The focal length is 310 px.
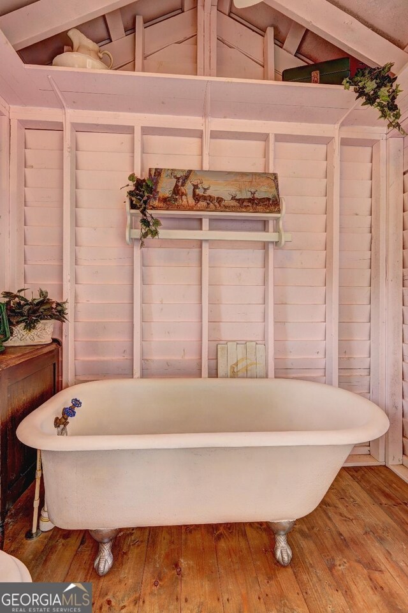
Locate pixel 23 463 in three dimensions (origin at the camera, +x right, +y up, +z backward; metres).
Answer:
(-0.89, -0.77, -1.52)

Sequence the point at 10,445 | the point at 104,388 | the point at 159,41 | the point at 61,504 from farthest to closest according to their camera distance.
the point at 159,41, the point at 104,388, the point at 10,445, the point at 61,504

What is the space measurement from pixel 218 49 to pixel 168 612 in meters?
2.87

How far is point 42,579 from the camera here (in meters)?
1.17

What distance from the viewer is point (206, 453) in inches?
44.0

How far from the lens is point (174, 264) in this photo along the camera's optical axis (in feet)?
6.67

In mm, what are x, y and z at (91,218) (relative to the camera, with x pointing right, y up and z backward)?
(-723, 566, -2000)

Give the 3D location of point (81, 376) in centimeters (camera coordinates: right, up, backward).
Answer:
(-78, -45, -198)

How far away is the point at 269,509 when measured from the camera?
1.19m

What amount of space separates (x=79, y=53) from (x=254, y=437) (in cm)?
204

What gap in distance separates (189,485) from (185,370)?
36.5 inches

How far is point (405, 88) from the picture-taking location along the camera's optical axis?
173cm

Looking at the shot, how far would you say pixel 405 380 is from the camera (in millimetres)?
2006

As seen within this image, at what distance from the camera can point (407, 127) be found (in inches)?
77.2

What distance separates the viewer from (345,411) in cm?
151

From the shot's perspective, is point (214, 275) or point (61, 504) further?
point (214, 275)

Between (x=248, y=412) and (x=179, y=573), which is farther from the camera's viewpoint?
(x=248, y=412)

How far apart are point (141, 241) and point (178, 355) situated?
0.76 metres

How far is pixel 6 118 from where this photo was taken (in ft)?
6.00

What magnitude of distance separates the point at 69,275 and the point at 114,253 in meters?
0.31

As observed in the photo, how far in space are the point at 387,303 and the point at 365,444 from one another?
963mm

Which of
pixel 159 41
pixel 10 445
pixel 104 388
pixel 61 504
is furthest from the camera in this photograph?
pixel 159 41

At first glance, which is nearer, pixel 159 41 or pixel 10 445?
pixel 10 445
